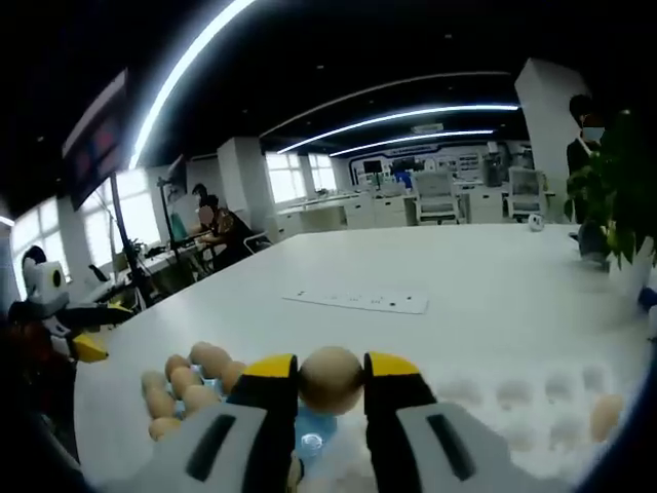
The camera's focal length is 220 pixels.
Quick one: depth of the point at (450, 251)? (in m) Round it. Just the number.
0.52

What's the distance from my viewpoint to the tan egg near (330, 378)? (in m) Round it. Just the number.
0.09

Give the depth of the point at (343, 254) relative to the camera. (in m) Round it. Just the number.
0.68

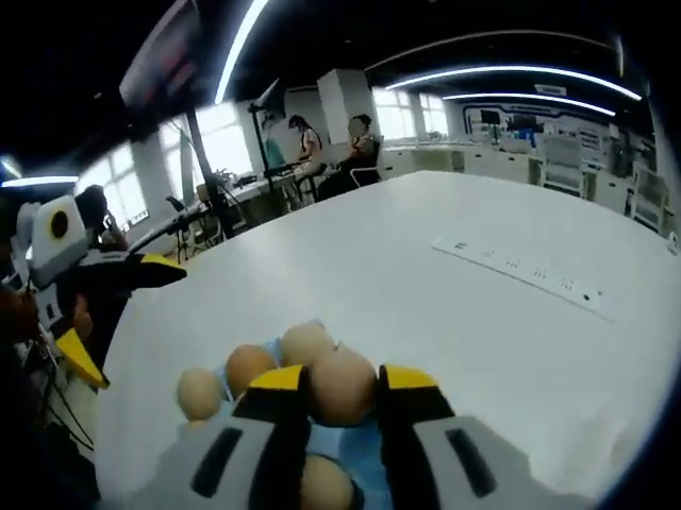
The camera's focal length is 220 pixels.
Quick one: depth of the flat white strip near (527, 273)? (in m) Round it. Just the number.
0.20

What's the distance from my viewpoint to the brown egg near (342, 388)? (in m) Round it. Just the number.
0.10

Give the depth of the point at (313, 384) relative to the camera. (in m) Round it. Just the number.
0.10

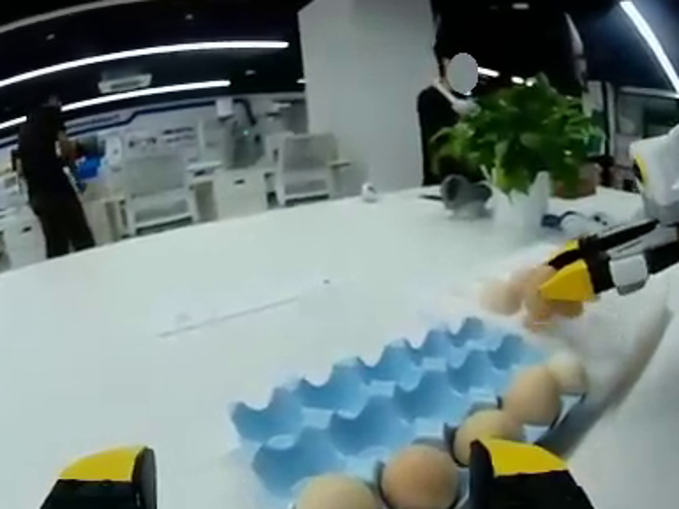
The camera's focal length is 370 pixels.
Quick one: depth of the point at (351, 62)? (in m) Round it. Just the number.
3.02

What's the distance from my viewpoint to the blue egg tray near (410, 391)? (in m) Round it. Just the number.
0.24

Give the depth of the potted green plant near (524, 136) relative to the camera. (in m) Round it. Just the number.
0.64

